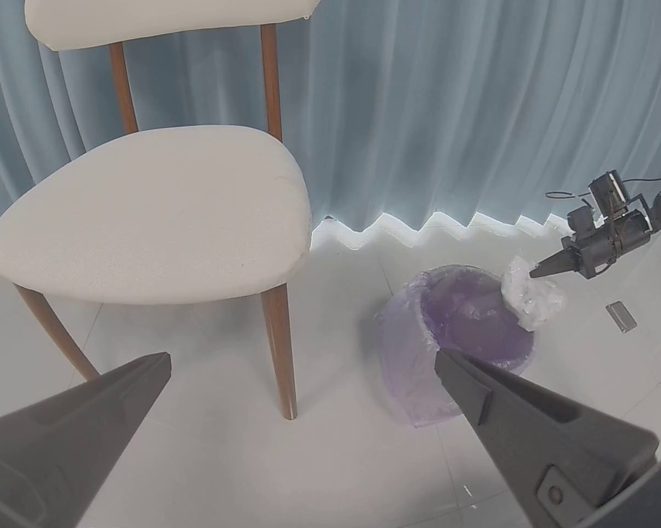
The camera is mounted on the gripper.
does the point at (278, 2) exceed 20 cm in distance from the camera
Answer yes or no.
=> yes
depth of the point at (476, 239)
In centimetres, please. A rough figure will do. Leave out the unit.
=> 99
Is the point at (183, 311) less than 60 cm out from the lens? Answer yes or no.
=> no
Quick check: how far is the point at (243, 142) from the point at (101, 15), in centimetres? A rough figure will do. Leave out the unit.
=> 33
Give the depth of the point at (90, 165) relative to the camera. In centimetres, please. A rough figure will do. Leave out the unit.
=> 33
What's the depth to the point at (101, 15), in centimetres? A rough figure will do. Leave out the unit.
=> 24
